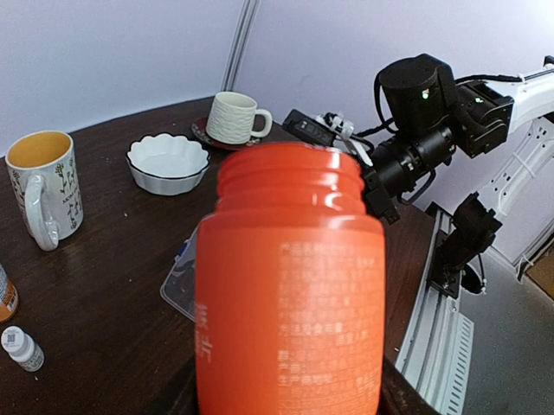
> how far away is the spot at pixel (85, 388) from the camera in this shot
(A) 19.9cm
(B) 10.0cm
(A) 19.9cm
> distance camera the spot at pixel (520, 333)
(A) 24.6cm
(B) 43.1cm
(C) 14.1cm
(B) 43.1cm
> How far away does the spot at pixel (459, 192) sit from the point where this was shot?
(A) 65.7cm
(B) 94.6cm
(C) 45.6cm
(A) 65.7cm
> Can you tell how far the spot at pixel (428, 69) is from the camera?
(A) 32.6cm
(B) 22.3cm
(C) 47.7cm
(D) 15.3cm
(B) 22.3cm
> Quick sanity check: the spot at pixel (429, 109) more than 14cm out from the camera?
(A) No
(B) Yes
(B) Yes
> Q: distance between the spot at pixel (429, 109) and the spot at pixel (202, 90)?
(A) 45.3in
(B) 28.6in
(B) 28.6in
